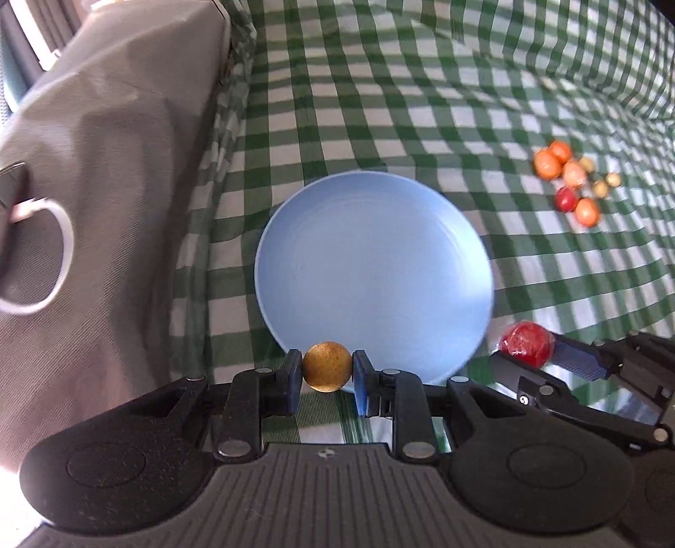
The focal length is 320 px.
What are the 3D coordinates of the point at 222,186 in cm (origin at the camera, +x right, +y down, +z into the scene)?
(-10.8, -9.6, 29.7)

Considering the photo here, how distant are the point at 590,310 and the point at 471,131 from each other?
0.877 ft

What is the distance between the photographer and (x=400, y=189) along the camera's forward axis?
28.3 centimetres

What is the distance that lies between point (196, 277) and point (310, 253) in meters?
0.10

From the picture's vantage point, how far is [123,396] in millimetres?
143

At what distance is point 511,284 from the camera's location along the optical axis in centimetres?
27.0

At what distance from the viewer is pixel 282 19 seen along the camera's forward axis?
0.38 metres

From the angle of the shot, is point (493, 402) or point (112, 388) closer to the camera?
point (493, 402)

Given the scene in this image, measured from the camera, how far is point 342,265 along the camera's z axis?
0.868 feet

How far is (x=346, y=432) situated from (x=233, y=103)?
1.183ft

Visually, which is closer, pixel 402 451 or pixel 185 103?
pixel 402 451

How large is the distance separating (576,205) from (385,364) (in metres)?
0.32

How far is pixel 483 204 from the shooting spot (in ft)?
1.01

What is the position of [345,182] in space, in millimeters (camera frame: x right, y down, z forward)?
(16, -91, 281)

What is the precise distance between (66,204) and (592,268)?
0.50 meters

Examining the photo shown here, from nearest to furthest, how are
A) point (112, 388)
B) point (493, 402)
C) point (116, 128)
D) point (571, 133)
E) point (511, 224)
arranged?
1. point (493, 402)
2. point (112, 388)
3. point (116, 128)
4. point (511, 224)
5. point (571, 133)

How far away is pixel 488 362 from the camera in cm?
24.2

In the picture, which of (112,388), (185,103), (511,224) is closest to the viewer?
(112,388)

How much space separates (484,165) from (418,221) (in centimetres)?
14.4

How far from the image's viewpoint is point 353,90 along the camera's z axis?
36.7 cm

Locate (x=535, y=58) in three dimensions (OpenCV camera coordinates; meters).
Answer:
(0.419, -0.453, 0.410)

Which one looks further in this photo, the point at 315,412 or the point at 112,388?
the point at 315,412

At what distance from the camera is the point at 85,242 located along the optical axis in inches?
5.59
